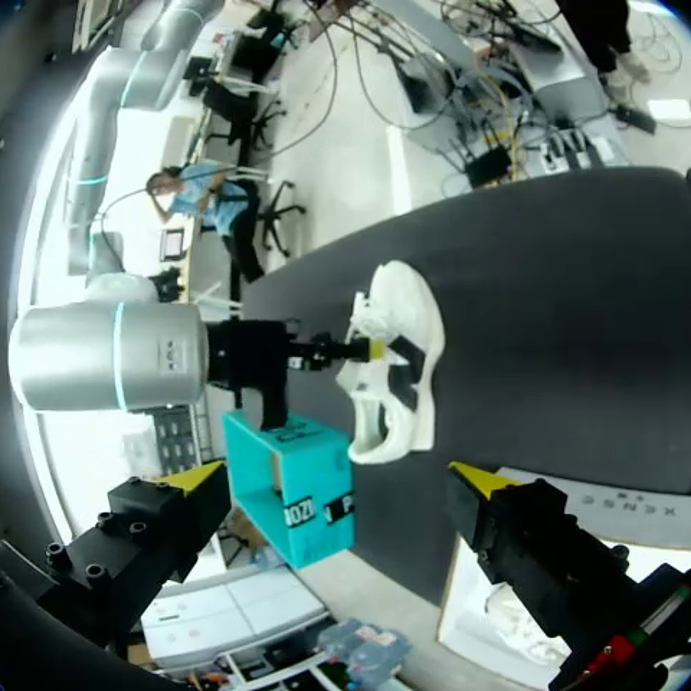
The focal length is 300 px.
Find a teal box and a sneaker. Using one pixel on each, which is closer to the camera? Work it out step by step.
Teal box: at (304, 517), depth ≈ 52.7 cm
Sneaker: at (387, 387), depth ≈ 39.3 cm
Compare the depths: 39.3 < 52.7
Closer to the camera: sneaker
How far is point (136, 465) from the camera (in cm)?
236.7
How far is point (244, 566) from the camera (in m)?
2.750
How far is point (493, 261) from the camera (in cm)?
33.9
